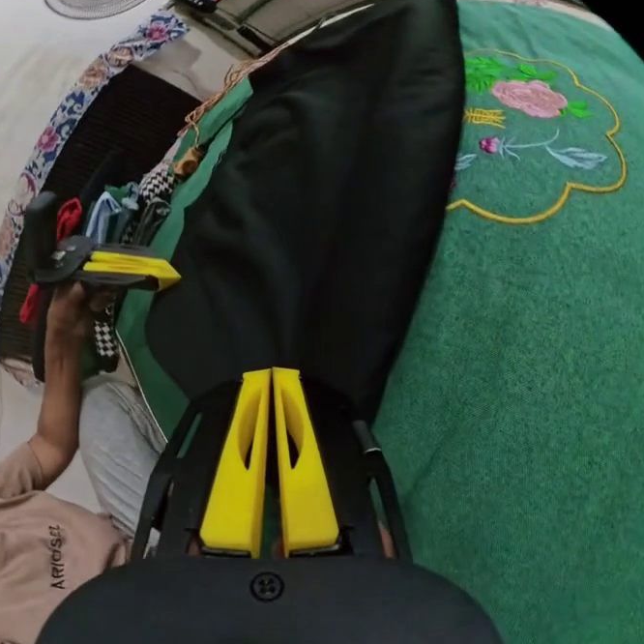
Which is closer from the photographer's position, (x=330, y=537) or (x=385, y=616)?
(x=385, y=616)

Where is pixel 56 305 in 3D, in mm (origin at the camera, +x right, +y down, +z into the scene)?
(-318, -41, 233)

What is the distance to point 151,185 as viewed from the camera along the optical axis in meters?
0.548

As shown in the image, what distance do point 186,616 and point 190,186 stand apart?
0.658m

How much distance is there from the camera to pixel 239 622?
26mm

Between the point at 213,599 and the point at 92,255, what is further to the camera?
the point at 92,255

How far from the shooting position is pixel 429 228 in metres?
0.155

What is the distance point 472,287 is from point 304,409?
0.356 ft

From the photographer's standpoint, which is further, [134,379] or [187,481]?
[134,379]

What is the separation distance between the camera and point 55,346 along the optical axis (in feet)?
0.822

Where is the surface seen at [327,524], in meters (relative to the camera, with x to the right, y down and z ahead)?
(0.003, 0.048, 0.054)

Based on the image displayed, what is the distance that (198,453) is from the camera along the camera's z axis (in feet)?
0.226

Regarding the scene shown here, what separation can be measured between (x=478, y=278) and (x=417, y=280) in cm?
3.4

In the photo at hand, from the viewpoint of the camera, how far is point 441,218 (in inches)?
6.16

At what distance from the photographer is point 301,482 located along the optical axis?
65 mm

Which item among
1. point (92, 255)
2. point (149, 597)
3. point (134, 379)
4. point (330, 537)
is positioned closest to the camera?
point (149, 597)

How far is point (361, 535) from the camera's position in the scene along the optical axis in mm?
52

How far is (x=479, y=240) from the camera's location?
138 millimetres

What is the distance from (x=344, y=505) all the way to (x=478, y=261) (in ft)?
0.441

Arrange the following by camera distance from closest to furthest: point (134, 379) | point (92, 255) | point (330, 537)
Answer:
point (330, 537), point (92, 255), point (134, 379)

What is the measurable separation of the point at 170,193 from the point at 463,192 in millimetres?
679

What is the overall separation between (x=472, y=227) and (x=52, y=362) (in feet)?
1.562

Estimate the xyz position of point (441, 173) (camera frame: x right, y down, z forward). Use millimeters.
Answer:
(77, -95, 157)
